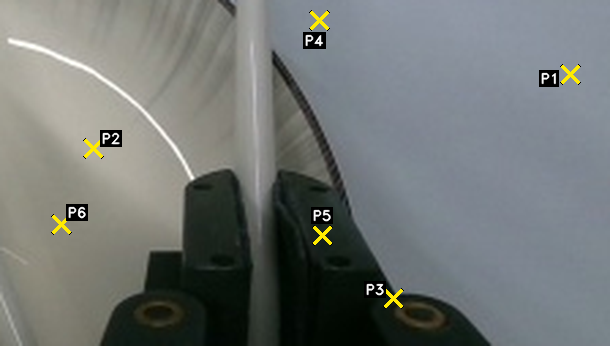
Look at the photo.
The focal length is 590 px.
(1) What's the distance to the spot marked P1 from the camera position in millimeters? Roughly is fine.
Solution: roughly 166 mm
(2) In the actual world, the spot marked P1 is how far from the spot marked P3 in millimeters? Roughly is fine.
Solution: roughly 111 mm
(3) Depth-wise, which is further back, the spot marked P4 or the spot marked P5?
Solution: the spot marked P4
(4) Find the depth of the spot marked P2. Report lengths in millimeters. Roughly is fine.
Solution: roughly 129 mm
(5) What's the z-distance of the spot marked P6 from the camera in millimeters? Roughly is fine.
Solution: roughly 126 mm
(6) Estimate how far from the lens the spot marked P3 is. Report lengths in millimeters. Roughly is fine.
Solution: roughly 78 mm
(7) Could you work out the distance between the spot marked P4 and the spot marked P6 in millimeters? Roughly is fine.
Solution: roughly 84 mm
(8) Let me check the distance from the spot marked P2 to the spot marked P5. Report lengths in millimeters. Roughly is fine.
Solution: roughly 69 mm
